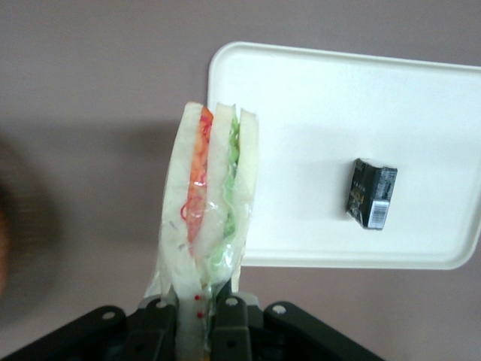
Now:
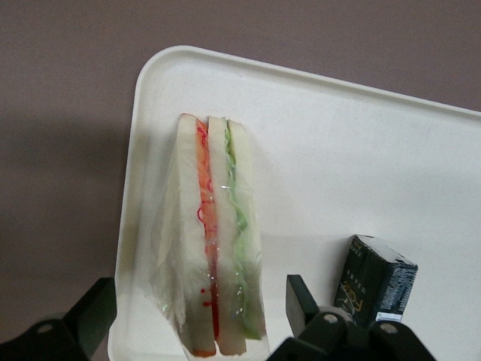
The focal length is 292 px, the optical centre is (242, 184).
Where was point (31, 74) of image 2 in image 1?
[144, 71]
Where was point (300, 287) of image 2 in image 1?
on the gripper
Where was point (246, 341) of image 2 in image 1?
moved
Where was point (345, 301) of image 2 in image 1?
[353, 201]
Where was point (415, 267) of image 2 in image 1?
[396, 169]
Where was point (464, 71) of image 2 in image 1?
[428, 35]
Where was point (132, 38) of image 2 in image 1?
[203, 41]
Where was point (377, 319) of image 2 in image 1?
[373, 205]
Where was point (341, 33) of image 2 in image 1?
[338, 19]
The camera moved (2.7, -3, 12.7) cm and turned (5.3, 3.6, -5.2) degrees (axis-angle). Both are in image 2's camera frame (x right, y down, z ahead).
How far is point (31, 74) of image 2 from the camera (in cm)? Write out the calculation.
Match in image 1: (144, 71)
Lens distortion: small
With the camera's turn undone = (144, 71) rotated by (-5.3, -3.6, 5.2) degrees = (136, 90)
Parallax in x = 136 - 31 = 105 px
Pixels from centre = 136 - 242 = -106 px
Depth = (focal length × move right - pixels from centre × move ahead) / parallax = (292 × 2.7 - (-106) × 12.7) / 105 = (788.4 - (-1346.2)) / 105 = 2134.6 / 105 = 20.3 cm
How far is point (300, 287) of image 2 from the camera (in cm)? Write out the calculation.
Match in image 1: it moves with the camera, so can't triangulate
Depth ≈ 13.3 cm
